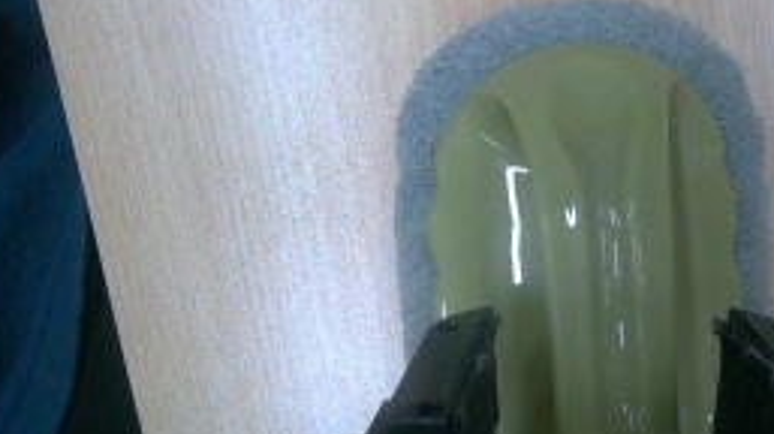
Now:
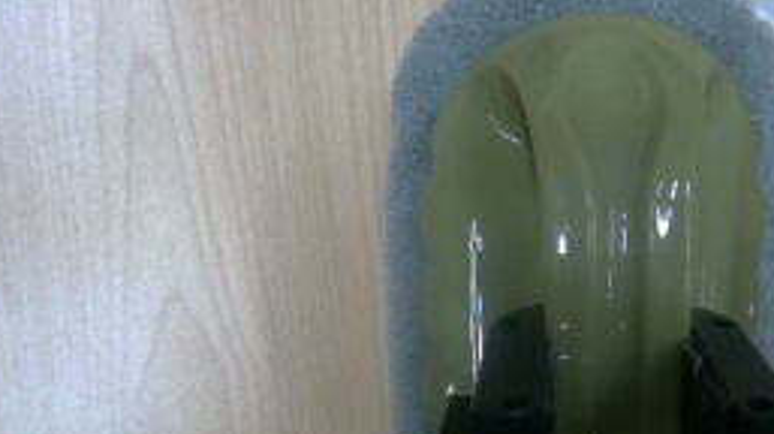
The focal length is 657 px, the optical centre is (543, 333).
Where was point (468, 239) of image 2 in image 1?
moved
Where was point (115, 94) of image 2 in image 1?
out of view
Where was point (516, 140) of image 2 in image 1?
moved
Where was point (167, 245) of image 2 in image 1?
out of view
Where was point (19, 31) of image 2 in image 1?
out of view
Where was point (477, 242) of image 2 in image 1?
moved
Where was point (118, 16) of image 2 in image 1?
out of view
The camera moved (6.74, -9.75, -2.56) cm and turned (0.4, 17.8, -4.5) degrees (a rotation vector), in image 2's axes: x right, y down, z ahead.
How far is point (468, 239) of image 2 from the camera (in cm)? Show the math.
In image 1: it moved, so can't triangulate
Depth ≈ 10.1 cm
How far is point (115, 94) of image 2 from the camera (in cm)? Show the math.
In image 1: out of view, so can't triangulate
Depth ≈ 16.0 cm
